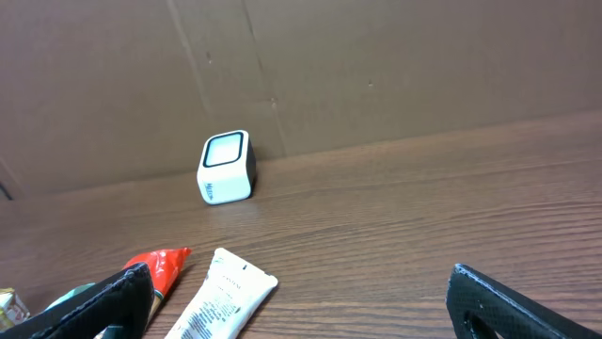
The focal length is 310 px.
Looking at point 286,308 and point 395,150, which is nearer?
point 286,308

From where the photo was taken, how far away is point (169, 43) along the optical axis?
602mm

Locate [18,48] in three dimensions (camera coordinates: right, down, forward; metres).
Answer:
(-0.607, -0.259, 0.657)

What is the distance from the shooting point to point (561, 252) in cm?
29.4

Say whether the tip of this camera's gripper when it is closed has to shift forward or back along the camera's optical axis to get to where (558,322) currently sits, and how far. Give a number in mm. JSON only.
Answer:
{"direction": "back", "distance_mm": 35}

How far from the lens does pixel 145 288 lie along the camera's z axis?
0.299ft

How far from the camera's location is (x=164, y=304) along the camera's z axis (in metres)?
0.357

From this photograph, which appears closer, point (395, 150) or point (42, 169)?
point (395, 150)

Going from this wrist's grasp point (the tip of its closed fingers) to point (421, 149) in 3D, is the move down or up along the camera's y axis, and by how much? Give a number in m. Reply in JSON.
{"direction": "up", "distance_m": 0.069}

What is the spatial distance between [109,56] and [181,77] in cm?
15.9

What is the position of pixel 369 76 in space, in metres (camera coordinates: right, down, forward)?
(0.133, -0.172, 0.573)

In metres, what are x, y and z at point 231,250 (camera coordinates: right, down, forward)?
(-0.091, 0.114, 0.419)

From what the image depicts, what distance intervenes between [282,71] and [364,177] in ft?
0.858

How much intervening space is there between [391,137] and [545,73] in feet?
0.903

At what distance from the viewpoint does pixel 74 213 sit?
0.665m

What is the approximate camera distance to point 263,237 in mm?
429

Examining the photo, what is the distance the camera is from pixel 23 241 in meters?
0.599

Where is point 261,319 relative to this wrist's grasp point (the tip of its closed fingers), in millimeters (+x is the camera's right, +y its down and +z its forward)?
(-36, 118, 212)

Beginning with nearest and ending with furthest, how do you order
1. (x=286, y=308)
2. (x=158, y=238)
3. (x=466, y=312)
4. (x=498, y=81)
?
(x=466, y=312) → (x=286, y=308) → (x=158, y=238) → (x=498, y=81)

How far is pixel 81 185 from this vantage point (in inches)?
31.92

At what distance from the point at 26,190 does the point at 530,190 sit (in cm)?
116.2

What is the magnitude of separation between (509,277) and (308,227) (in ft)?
0.761

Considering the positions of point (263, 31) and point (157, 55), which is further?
point (157, 55)

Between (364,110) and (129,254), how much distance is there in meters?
0.482

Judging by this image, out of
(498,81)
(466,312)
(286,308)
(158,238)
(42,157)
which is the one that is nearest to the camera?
(466,312)

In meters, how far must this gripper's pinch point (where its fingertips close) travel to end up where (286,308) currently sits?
0.244

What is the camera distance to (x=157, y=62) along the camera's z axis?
623 mm
